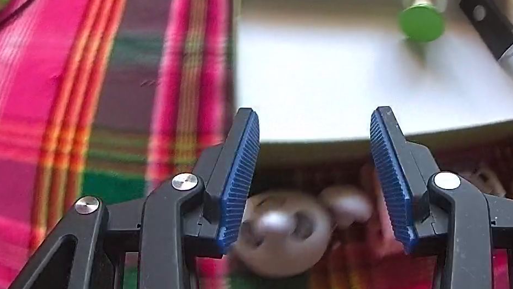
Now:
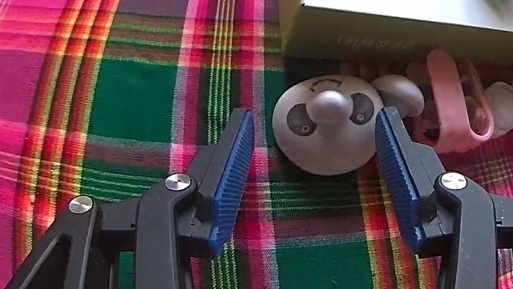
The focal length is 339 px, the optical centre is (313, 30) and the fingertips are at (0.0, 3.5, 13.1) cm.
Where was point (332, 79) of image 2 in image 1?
[277, 197]
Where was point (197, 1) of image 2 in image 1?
[161, 112]
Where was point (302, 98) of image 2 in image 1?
[250, 213]
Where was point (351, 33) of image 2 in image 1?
[295, 154]
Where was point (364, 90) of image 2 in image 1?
[308, 207]
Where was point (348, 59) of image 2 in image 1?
[302, 167]
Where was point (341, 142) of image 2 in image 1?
[287, 254]
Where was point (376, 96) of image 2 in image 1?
[321, 211]
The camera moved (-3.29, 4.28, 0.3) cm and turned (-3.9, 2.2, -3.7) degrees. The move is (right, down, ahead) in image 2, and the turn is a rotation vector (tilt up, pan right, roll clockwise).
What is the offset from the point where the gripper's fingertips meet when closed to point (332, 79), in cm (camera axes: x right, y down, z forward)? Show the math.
In image 1: (277, 197)
Lens distortion: too large to triangulate
Estimated depth ≈ 13.6 cm
Right of the camera = (x - centre x) * depth / focal length = (332 - 313) * 13.6 / 339 = 0.8 cm
Down from the camera = (y - centre y) * depth / focal length = (79 - 30) * 13.6 / 339 = 2.0 cm
From the fingertips = (right, down, depth) - fingertips = (0.8, 2.0, 13.6) - (0.0, 3.5, 13.1) = (0.8, -1.5, 0.5) cm
Between the fingers? maybe
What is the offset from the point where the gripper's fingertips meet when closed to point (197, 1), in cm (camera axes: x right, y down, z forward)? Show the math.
In image 1: (161, 112)
Lens distortion: too large to triangulate
Estimated depth ≈ 16.4 cm
Right of the camera ≈ -5.8 cm
Down from the camera ≈ -1.5 cm
From the fingertips = (right, down, depth) - fingertips = (-5.8, -1.5, 16.4) - (0.0, 3.5, 13.1) = (-5.8, -5.0, 3.3) cm
Between the fingers? no
